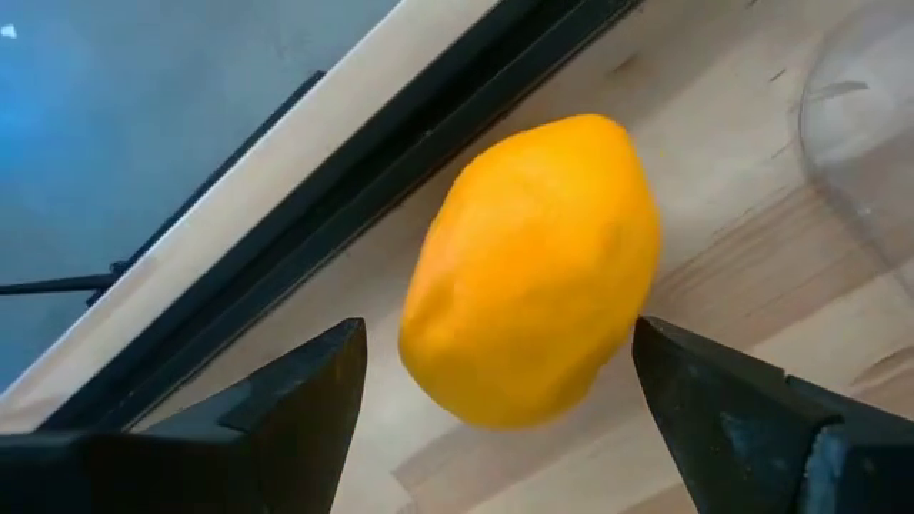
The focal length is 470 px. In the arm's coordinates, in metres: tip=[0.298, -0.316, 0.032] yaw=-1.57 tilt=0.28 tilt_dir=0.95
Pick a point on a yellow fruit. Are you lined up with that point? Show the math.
Yellow fruit: at (531, 284)
Spot straight below the gripper: (511, 338)
Error right in the image ≈ 0.005 m
Error up in the image ≈ 0.016 m
Image right, in the arm's axes = (cos(yaw), sin(yaw)) = (cos(-1.57), sin(-1.57)) = (0.001, -1.000)
Image up, in the arm's axes = (-sin(yaw), cos(yaw)) = (1.000, 0.001)
Move = error right × image right + error up × image up = 0.005 × (0.001, -1.000) + 0.016 × (1.000, 0.001) = (0.016, -0.005) m
Target = tip + move = (0.298, -0.316) + (0.016, -0.005) = (0.314, -0.321) m
Distance to move = √(0.016² + (-0.005)²) = 0.017 m
Lined up (within 0.02 m)? 0.017 < 0.02, so yes
